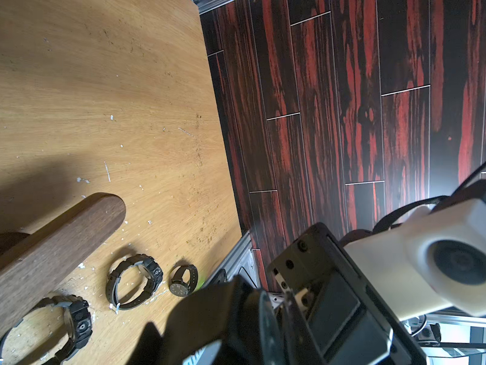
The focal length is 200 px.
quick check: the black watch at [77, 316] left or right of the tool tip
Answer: I'm going with left.
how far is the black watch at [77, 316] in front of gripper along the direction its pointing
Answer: 8.8 cm along the approach axis.
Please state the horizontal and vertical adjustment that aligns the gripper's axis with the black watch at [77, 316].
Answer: Move 22.1 cm to the left and 15.1 cm down.
